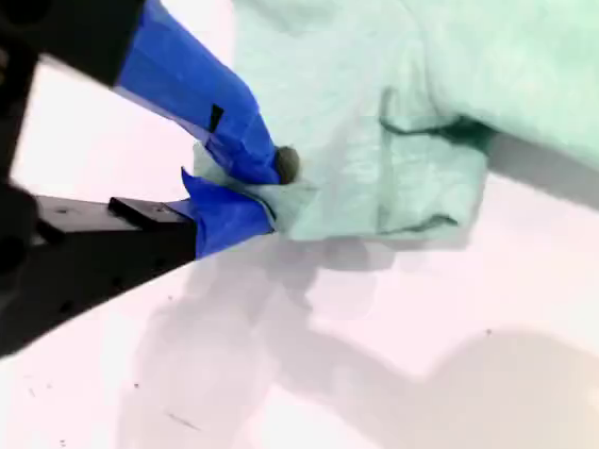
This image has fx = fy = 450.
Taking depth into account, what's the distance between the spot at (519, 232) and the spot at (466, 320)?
Best guess: 2.7 centimetres.
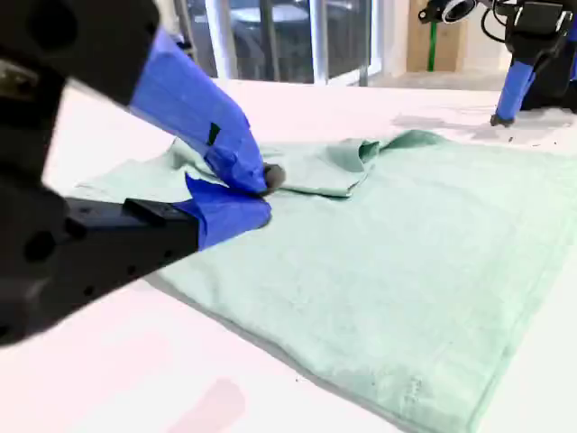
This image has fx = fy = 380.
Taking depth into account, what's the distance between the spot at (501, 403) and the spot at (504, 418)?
Best guess: 0.5 centimetres.
